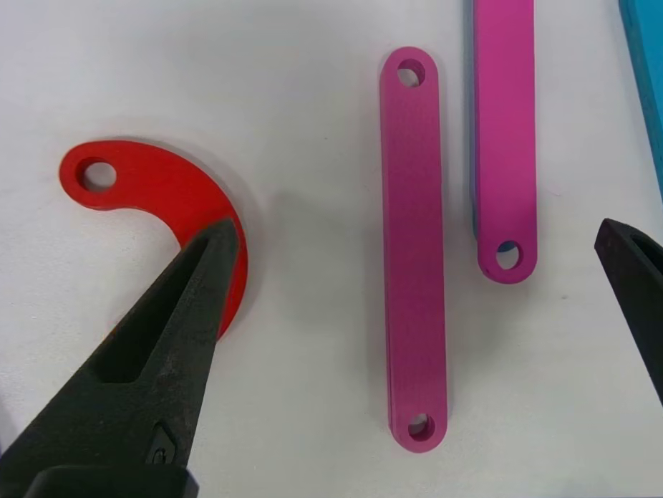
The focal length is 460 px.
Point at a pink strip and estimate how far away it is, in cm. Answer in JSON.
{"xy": [411, 140], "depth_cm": 14.6}
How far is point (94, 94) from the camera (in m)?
0.133
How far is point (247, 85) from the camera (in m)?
0.142
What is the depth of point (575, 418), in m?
0.166
